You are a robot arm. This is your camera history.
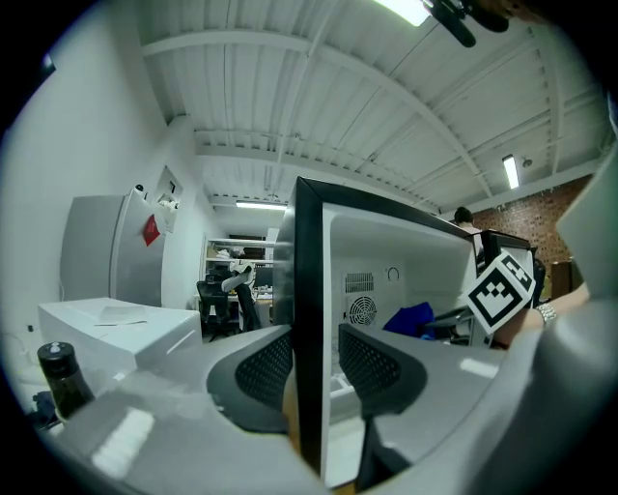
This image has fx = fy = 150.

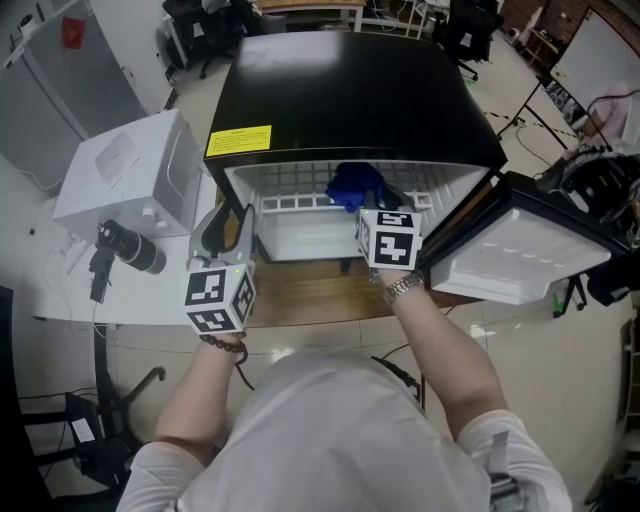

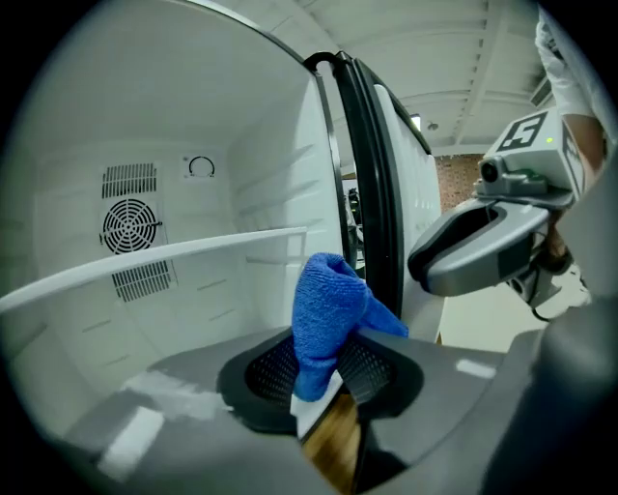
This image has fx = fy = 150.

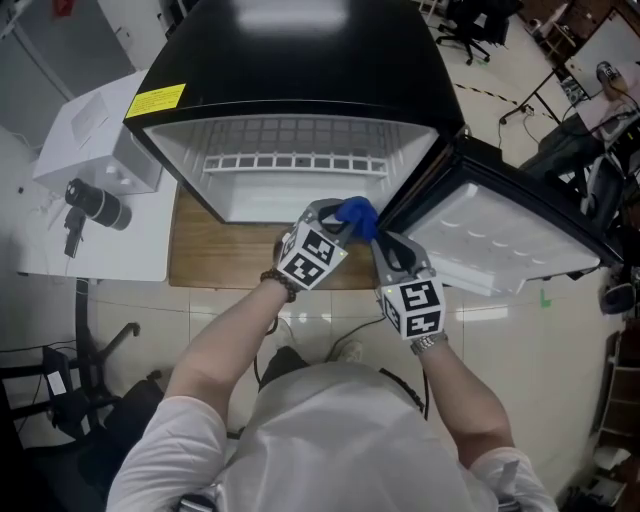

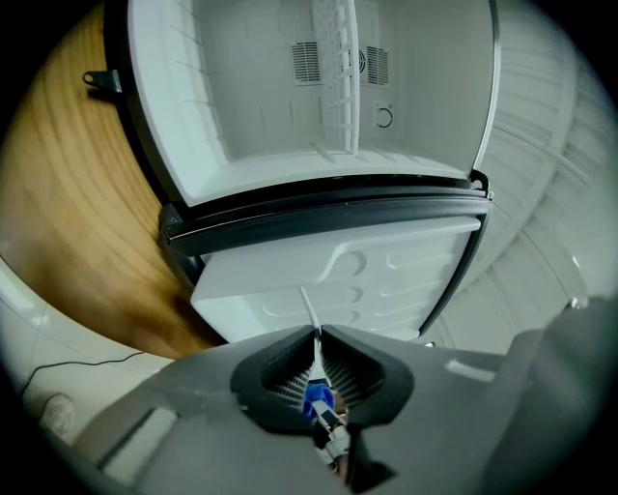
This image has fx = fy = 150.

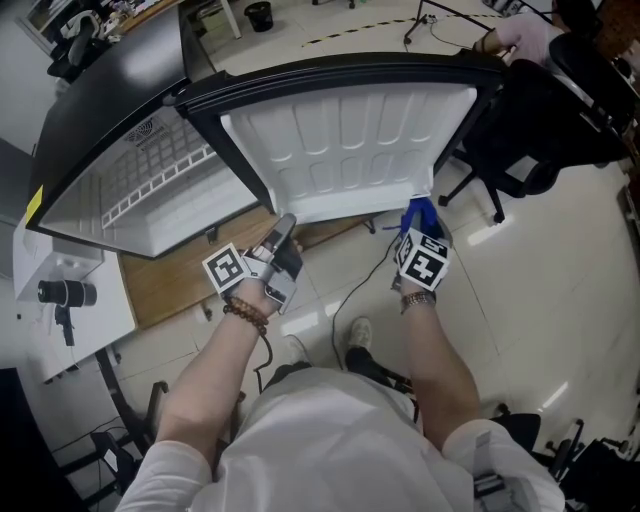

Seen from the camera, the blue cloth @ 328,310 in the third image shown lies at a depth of 8cm.
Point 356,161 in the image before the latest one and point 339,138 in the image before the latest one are 8cm apart.
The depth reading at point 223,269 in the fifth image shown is 12cm.
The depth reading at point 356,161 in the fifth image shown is 16cm.
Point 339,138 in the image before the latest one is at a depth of 20cm.
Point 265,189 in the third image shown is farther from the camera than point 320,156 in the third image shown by 5cm.
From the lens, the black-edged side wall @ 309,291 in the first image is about 10cm away.
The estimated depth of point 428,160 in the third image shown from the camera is 31cm.
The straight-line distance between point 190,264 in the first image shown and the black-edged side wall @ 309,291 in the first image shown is 306cm.
